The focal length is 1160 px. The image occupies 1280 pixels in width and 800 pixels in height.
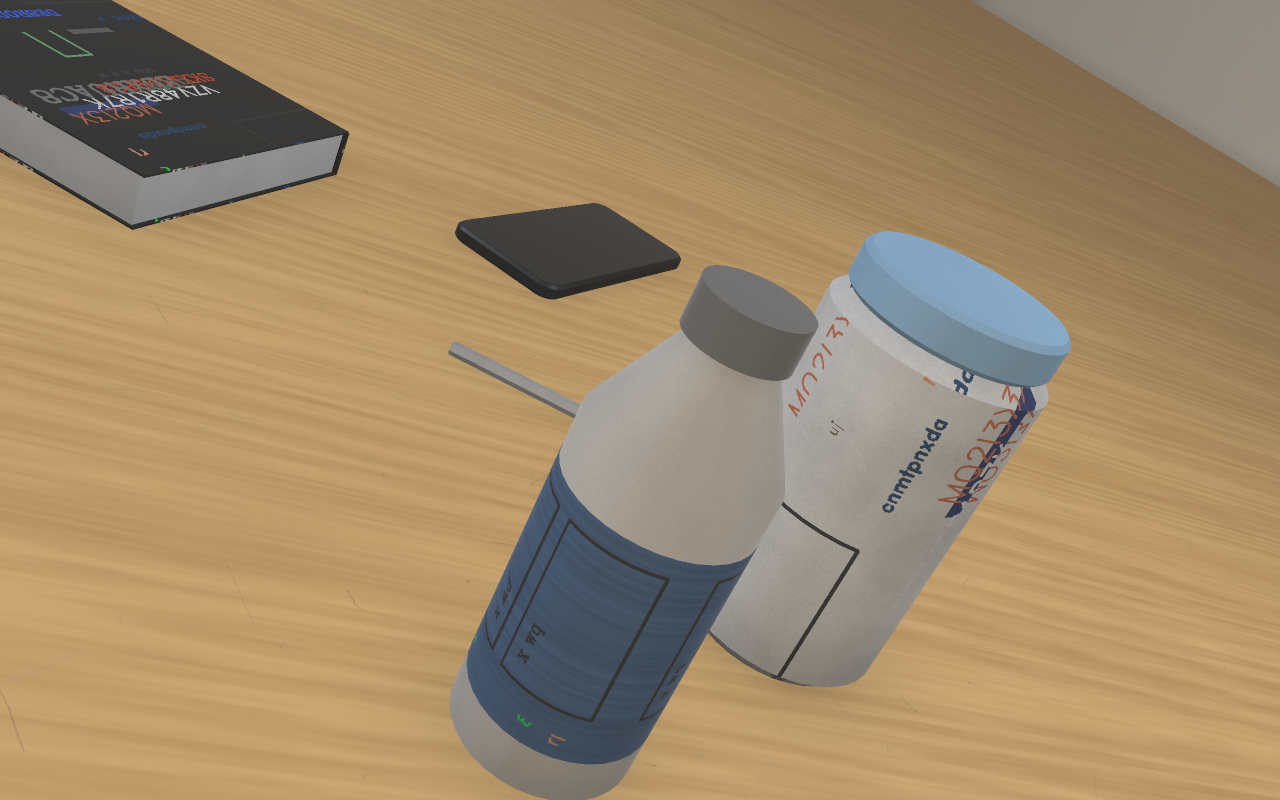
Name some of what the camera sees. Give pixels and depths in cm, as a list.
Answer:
- phone (567,248): 62.8 cm

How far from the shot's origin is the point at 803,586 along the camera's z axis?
372 mm

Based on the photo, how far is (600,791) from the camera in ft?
1.04

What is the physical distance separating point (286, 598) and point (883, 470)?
0.18 m

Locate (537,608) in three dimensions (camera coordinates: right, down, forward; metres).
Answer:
(-0.026, 0.052, 0.290)

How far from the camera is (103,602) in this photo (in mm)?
306

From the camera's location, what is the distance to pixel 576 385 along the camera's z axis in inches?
20.36

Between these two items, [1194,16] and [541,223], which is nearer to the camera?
[541,223]

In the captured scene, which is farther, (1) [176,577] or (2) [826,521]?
(2) [826,521]

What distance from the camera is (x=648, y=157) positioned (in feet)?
2.86

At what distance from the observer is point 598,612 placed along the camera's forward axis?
0.28 meters

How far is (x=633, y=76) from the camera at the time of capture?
108.1 cm

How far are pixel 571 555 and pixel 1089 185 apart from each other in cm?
160.0

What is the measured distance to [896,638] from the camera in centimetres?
44.9

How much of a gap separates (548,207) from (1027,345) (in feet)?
1.34

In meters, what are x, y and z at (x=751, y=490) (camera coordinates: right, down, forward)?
(0.026, 0.021, 0.273)

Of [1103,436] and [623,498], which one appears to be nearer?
[623,498]

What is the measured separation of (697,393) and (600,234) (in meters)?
0.41
